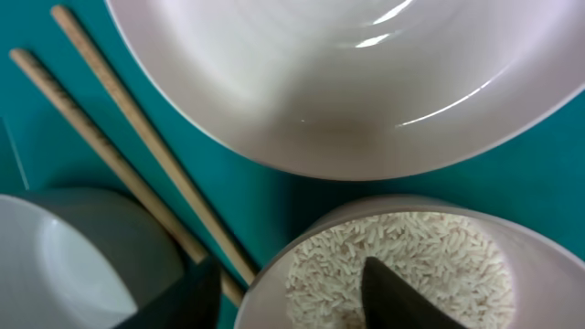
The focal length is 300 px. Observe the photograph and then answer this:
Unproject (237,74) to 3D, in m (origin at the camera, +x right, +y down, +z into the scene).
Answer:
(-0.022, -0.037, 0.125)

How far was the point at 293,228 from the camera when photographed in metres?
0.140

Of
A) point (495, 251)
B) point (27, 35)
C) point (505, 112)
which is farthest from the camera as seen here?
point (27, 35)

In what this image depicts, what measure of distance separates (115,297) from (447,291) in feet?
0.578

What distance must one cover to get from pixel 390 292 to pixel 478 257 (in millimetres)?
76

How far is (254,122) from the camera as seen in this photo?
0.407 ft

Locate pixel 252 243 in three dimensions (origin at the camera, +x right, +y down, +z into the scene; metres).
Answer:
(-0.018, 0.040, 0.147)

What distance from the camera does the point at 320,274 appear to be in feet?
0.420

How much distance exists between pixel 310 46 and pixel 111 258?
0.365ft

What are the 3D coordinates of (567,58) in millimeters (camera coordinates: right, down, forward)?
(87, -33, 93)

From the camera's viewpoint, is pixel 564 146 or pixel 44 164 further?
pixel 44 164

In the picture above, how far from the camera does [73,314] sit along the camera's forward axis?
17.5 cm

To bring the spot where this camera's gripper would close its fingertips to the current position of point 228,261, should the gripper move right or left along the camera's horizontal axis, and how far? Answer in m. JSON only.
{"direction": "left", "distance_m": 0.031}

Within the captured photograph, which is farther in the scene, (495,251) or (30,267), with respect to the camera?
(30,267)

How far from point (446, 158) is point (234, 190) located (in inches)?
3.60

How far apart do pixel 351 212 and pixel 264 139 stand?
1.84 inches

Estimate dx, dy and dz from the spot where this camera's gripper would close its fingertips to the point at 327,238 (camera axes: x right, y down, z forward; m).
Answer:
(0.016, -0.003, 0.031)

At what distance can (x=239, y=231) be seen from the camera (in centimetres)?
14.7

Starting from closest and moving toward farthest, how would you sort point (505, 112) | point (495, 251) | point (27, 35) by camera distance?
point (505, 112)
point (495, 251)
point (27, 35)

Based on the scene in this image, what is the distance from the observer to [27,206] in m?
0.110

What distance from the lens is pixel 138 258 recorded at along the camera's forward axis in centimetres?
12.2

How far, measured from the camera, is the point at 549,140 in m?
0.112

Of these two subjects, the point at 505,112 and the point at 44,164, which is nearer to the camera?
the point at 505,112

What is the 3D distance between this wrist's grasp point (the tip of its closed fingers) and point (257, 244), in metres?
0.054

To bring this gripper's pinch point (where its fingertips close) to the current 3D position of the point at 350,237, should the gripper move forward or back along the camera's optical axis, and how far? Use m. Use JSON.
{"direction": "forward", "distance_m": 0.029}

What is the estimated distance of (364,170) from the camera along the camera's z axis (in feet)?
0.367
